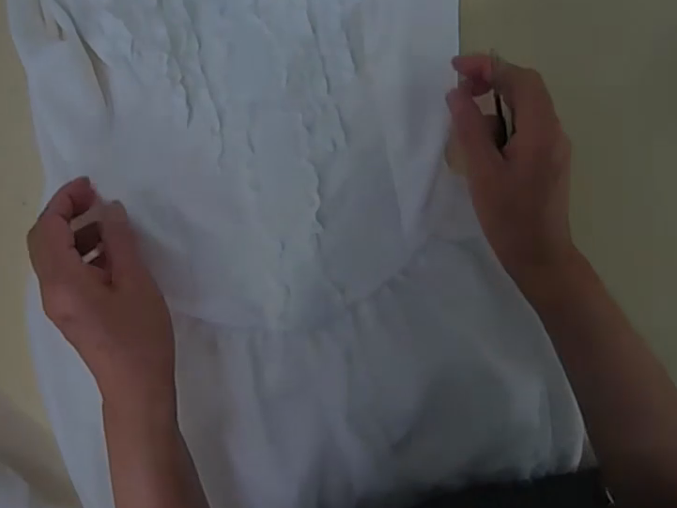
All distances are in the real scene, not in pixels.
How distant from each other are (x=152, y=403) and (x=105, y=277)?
79 mm

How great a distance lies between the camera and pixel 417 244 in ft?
1.386

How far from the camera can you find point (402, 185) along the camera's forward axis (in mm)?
410

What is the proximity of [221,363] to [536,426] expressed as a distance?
0.889 feet

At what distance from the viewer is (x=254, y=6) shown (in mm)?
374

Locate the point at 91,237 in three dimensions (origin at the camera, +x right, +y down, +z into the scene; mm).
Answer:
(-166, -12, 365)

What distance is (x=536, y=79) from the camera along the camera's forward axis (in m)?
0.341

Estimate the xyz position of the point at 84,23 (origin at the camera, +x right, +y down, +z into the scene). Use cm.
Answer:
(-16.7, -15.7, 33.9)

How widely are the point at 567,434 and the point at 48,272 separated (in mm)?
447

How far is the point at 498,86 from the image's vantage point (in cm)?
34.4

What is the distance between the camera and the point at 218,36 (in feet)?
1.242

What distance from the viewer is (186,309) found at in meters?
0.410

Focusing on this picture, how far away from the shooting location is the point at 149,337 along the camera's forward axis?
320 millimetres

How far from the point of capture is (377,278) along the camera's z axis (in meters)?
0.425

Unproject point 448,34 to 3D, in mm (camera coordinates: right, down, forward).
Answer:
(79, -154, 381)
